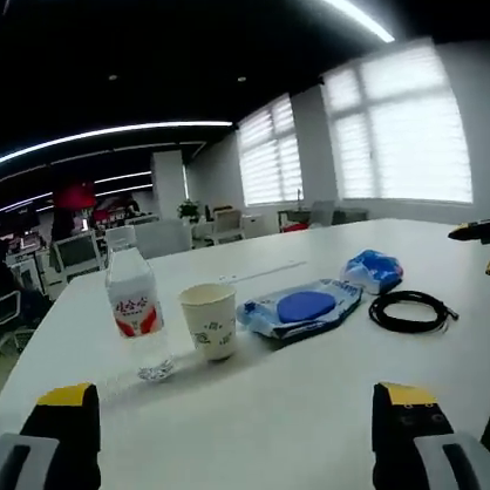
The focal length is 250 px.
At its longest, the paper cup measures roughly 9.9cm.
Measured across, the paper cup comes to 5.7cm.
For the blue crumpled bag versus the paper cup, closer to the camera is the paper cup.
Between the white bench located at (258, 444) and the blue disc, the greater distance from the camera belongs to the blue disc.
